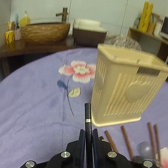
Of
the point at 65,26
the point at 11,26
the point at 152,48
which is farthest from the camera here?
the point at 152,48

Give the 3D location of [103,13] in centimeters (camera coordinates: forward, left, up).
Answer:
(103.0, -18.8, 75.2)

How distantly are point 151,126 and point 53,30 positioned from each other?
2.384 ft

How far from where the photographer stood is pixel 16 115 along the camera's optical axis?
0.733 ft

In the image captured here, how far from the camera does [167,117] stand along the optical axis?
0.900ft

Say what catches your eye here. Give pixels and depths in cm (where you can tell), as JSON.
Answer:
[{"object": "beige perforated utensil holder", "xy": [126, 90], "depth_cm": 18.0}, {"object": "black chopstick", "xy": [87, 112]}, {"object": "wooden basin", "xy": [45, 31], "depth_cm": 65.4}]

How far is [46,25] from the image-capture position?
63.4cm

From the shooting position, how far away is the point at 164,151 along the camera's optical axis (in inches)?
7.20

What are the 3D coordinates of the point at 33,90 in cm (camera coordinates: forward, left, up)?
(30.3, 14.1, -1.3)

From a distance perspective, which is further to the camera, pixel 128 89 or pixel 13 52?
pixel 13 52

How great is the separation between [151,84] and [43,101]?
0.241 meters

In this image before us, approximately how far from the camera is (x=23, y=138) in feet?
0.593

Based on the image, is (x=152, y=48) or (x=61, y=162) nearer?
(x=61, y=162)

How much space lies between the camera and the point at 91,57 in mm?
534

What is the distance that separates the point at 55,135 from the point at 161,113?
11.97 inches

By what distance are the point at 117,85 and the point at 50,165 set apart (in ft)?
0.470

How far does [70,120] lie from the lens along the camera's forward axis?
0.772 ft

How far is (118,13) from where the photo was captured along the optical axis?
41.51 inches
